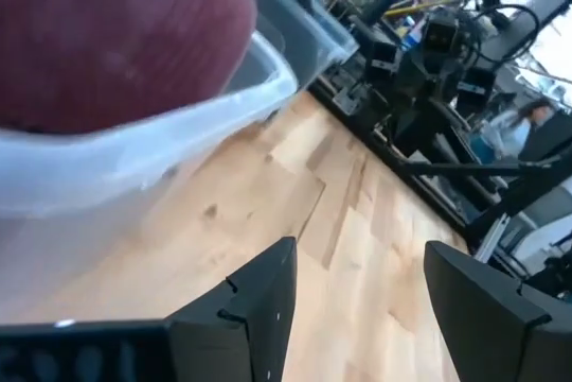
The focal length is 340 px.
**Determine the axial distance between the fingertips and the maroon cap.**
about 0.082 m

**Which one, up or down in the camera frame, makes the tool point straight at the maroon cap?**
up

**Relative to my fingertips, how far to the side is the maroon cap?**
left 0.124 m

